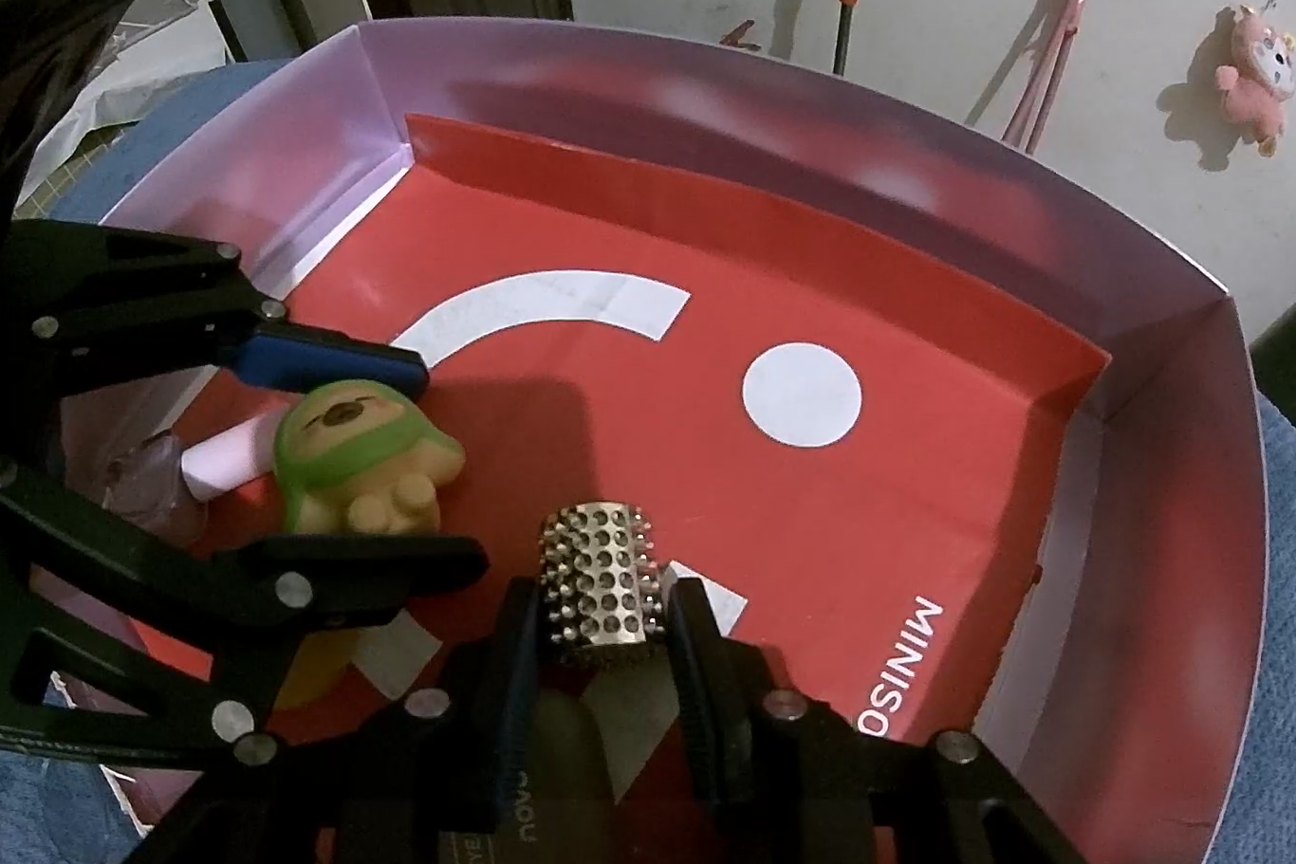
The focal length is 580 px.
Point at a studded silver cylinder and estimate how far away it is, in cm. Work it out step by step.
Position in the image: (601, 583)
Edge pixels: (538, 581), (660, 571)
Size in the image = sqrt((660 - 538)**2 + (581 - 571)**2) = 122 px
True size ~ 2.5 cm
Depth = focal length * true size / size in the image = 580 * 2.5 / 122 = 11.9 cm
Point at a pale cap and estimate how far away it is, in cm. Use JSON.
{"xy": [222, 460], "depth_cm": 14.4}
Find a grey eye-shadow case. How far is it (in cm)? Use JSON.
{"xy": [507, 844], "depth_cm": 9.1}
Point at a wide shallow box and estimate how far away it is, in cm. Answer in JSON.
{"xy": [791, 104], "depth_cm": 12.7}
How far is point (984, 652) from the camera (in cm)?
10.9
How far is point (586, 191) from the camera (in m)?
0.18
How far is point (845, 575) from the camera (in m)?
0.13
